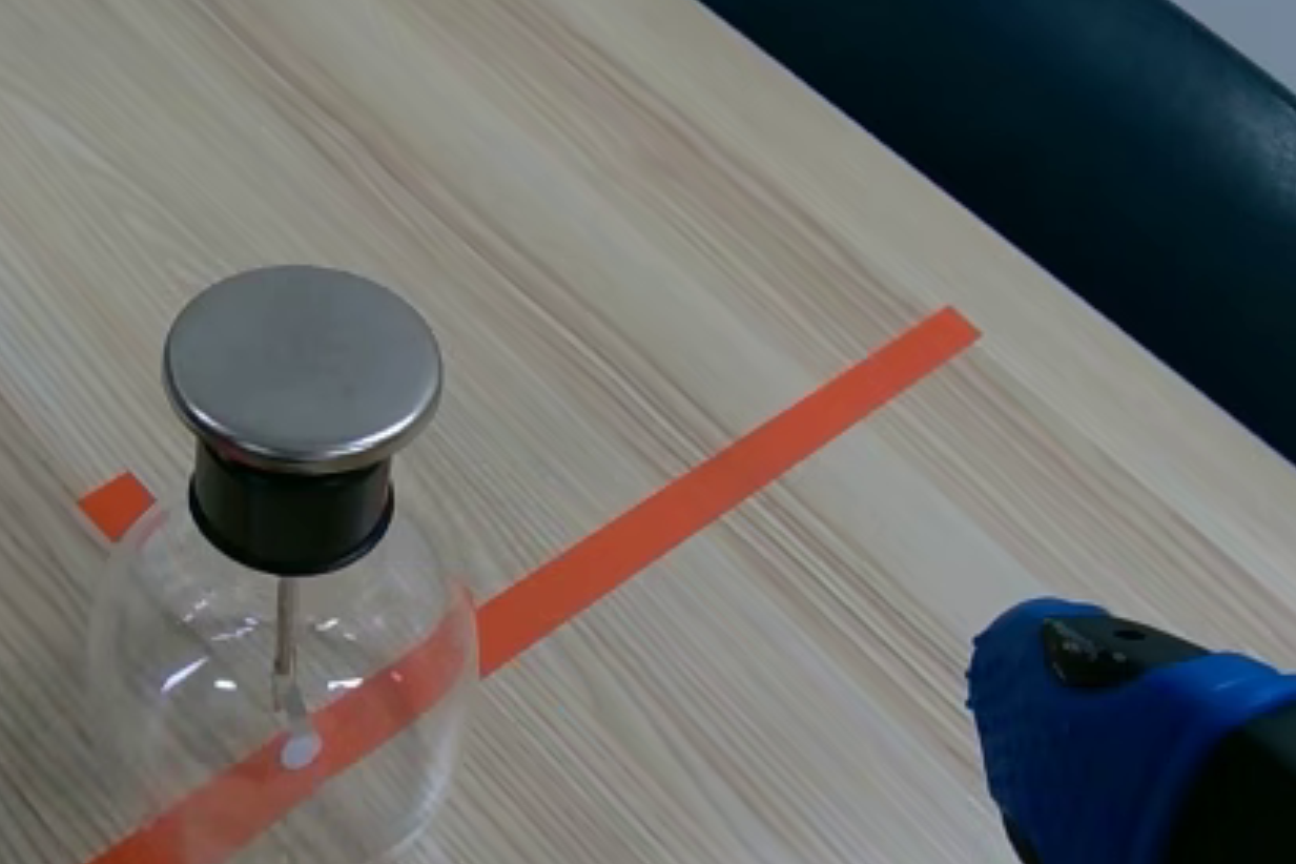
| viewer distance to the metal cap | 0.220 meters |
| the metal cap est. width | 0.048 meters |
